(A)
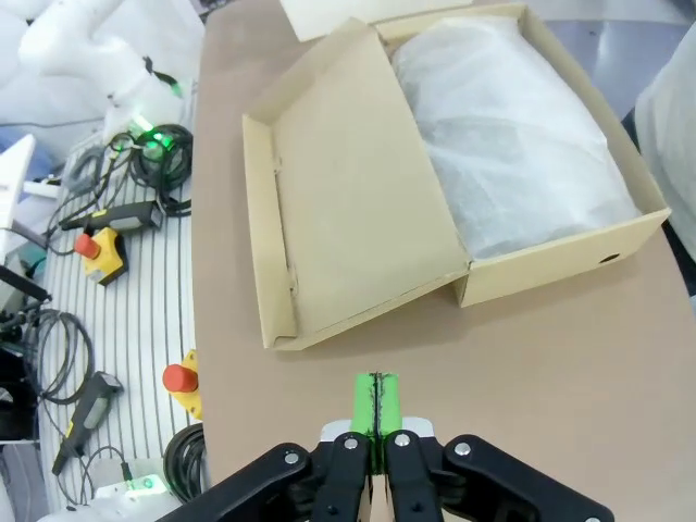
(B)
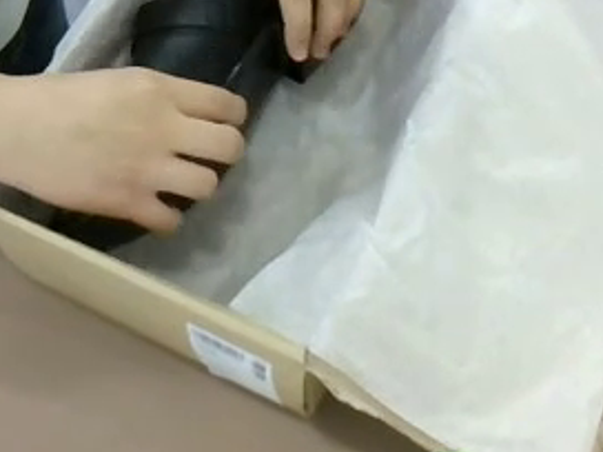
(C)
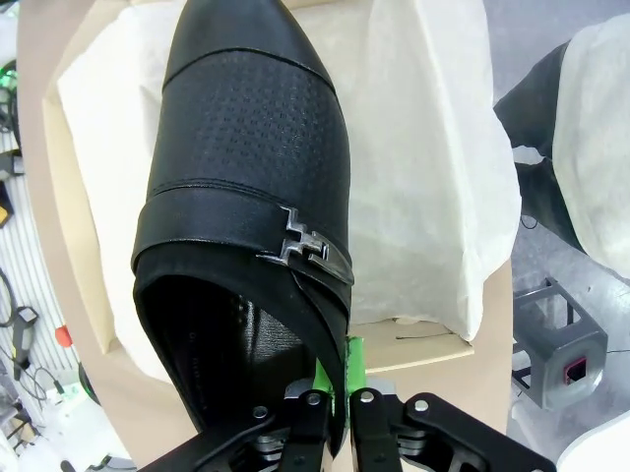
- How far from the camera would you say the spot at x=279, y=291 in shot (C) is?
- Roughly 11.1 cm.
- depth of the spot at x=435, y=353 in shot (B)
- Roughly 38.8 cm.
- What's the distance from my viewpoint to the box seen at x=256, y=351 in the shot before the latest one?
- Roughly 38.9 cm.
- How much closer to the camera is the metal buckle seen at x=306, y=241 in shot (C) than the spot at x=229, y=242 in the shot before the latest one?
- 39.4 cm.
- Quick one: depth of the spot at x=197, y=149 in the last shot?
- Roughly 12.1 cm.
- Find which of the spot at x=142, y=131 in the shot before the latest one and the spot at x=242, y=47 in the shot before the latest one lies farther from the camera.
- The spot at x=242, y=47 in the shot before the latest one.
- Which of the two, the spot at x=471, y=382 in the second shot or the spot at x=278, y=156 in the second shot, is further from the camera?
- The spot at x=278, y=156 in the second shot.
